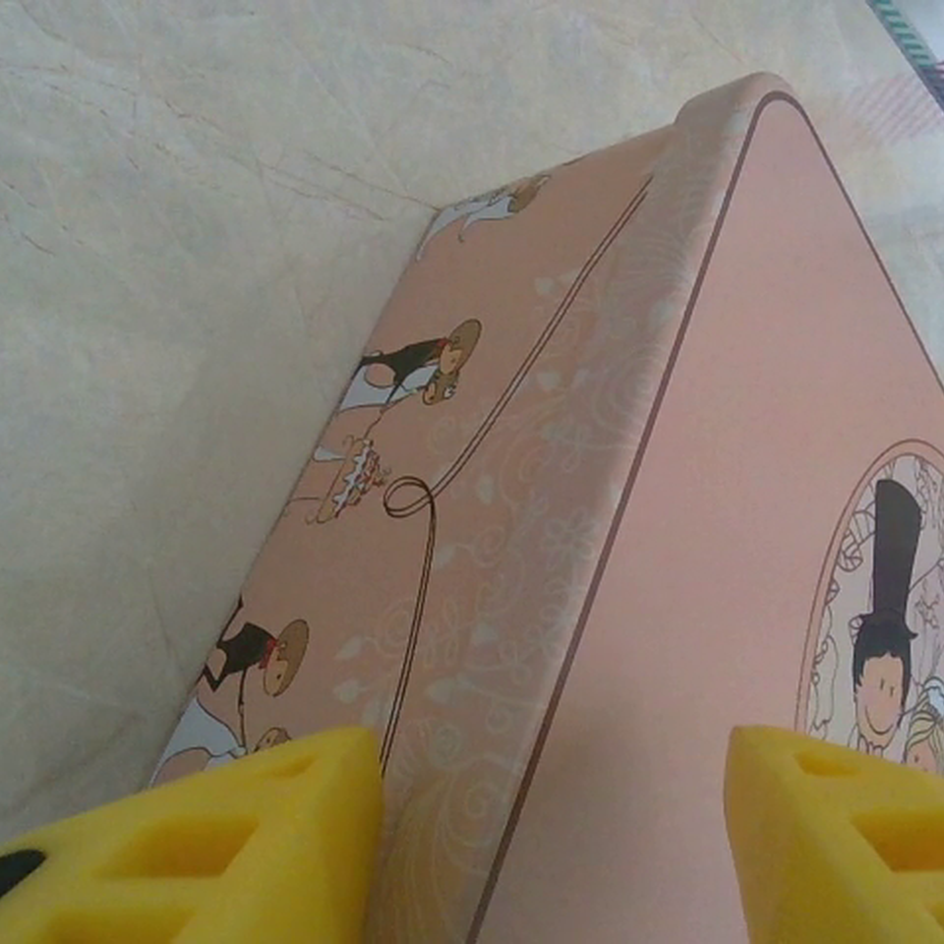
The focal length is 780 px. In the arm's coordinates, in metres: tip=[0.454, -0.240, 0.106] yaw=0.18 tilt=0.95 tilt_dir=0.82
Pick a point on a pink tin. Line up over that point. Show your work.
Pink tin: at (716, 494)
Going straight down, the gripper lands at: (553, 766)
Error right in the image ~ 0.033 m
Error up in the image ~ 0.034 m
Image right, in the arm's axes = (cos(yaw), sin(yaw)) = (cos(0.18), sin(0.18)) = (0.984, 0.179)
Image up, in the arm's axes = (-sin(yaw), cos(yaw)) = (-0.179, 0.984)
Move = error right * image right + error up * image up = 0.033 * (0.984, 0.179) + 0.034 * (-0.179, 0.984) = (0.026, 0.039) m
Goal = tip + move = (0.454, -0.240) + (0.026, 0.039) = (0.480, -0.201) m
Distance to move = sqrt(0.026**2 + 0.039**2) = 0.047 m
Lined up already (within 0.02 m)? 0.047 >= 0.02, so no
